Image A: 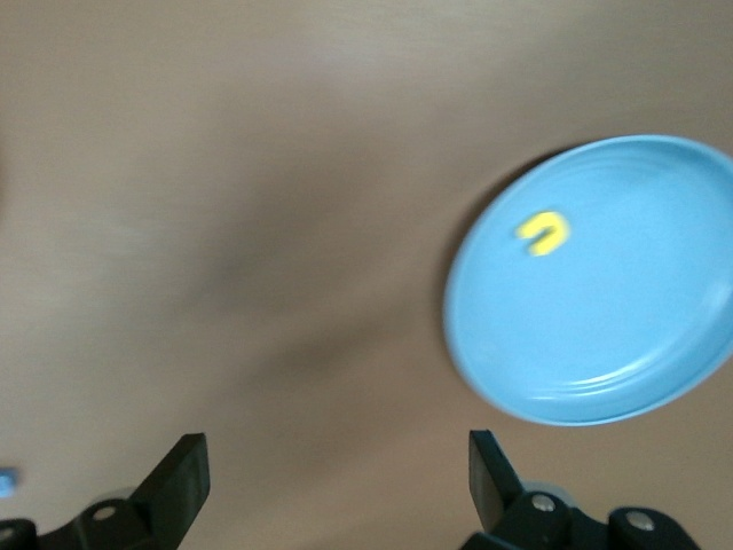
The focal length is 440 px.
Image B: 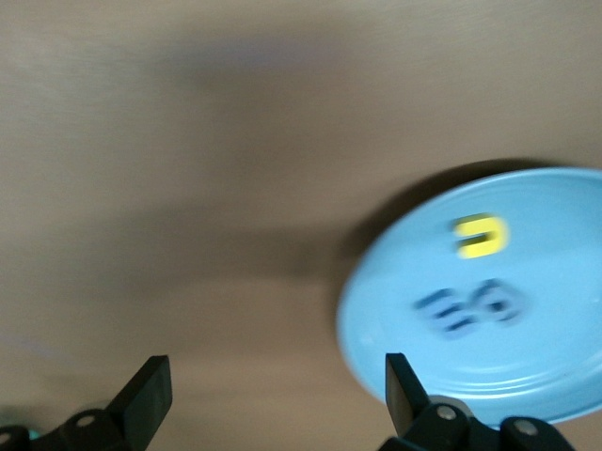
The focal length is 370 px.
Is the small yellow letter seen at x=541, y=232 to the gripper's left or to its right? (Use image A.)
Right
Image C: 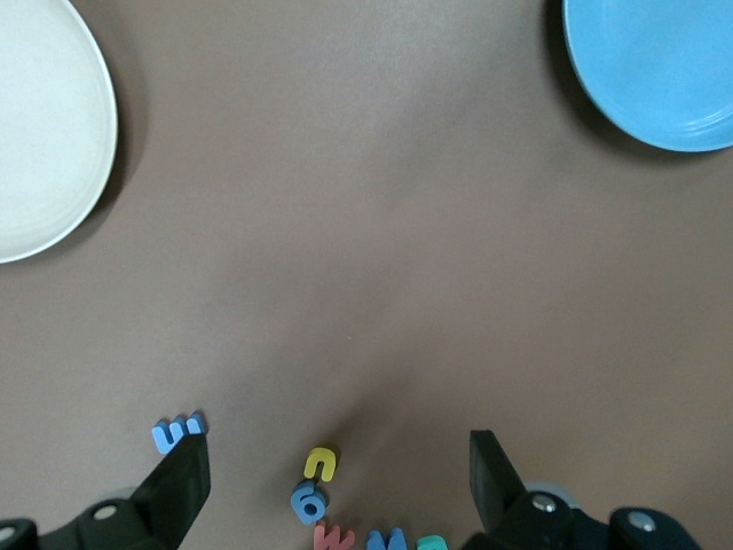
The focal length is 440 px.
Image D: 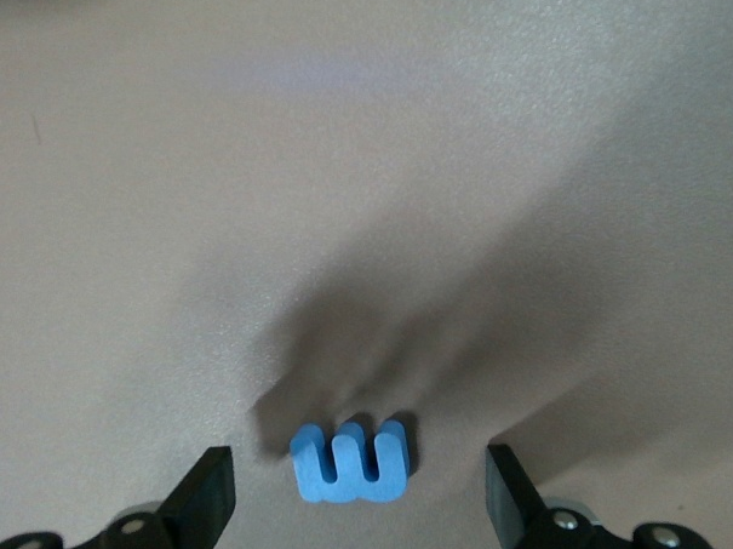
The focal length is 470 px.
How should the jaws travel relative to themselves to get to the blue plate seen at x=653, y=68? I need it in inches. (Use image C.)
Right: 8.3 inches, up: 7.4 inches and forward: 6.4 inches
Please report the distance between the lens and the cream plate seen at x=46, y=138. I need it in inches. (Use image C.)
Roughly 11.5 inches
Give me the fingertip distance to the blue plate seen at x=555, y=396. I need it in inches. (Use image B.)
Roughly 8.3 inches
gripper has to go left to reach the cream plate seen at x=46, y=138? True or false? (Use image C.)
True
